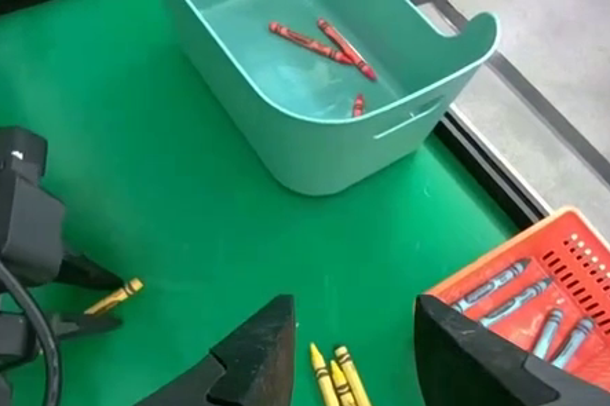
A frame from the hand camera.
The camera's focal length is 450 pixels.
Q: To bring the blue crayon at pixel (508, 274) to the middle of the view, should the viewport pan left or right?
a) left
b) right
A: b) right
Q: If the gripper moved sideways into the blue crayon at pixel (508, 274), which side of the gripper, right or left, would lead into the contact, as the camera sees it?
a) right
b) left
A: a) right
